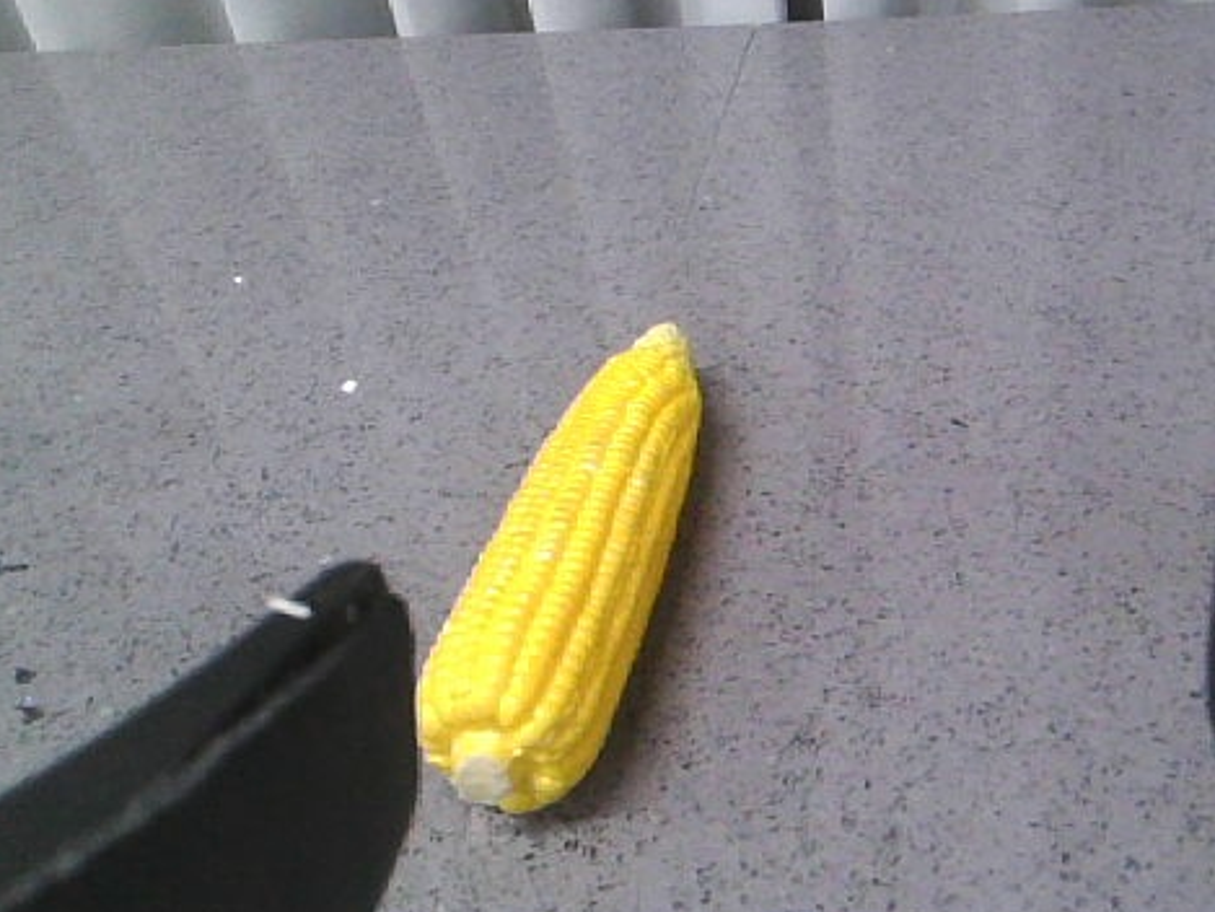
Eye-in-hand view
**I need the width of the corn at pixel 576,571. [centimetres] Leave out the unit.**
4.9

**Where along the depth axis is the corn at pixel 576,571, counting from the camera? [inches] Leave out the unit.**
13.1

